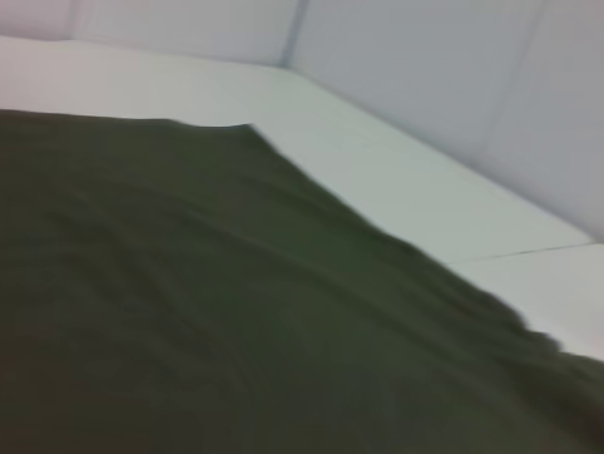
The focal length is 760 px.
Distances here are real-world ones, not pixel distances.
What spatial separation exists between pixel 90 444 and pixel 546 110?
0.740 m

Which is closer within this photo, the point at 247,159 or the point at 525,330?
the point at 525,330

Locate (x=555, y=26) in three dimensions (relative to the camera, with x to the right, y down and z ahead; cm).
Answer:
(29.9, -23.6, 90.4)

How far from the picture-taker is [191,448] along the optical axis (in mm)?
349

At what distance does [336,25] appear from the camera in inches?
44.51

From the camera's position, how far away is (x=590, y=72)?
880 millimetres

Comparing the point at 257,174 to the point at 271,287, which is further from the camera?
the point at 257,174

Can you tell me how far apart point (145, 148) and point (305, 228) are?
17.0cm

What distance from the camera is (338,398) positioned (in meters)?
0.420

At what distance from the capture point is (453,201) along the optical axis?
0.831 meters

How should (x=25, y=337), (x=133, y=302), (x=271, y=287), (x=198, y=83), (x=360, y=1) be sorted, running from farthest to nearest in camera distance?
1. (x=360, y=1)
2. (x=198, y=83)
3. (x=271, y=287)
4. (x=133, y=302)
5. (x=25, y=337)

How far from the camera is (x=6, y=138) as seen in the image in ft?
1.986

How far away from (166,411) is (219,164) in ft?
1.202

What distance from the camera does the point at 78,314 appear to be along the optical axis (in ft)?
1.375

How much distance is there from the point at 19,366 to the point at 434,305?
0.302 meters

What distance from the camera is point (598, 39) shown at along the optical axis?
0.871 metres

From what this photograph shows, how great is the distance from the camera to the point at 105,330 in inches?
16.28

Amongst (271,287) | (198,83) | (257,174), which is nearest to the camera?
(271,287)

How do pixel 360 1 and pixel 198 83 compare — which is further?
pixel 360 1

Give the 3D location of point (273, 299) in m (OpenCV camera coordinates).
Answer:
(-0.018, 0.047, 0.500)

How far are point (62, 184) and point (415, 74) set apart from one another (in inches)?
24.20

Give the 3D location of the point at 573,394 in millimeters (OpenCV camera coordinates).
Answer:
(172, 106, 491)

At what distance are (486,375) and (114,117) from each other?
0.435 meters
